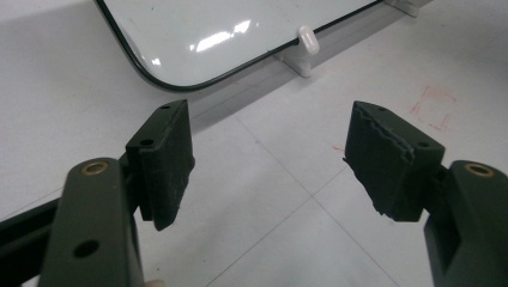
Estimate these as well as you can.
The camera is 143 mm above the table.
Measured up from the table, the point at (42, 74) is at 0 mm.
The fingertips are 58 mm off the table.
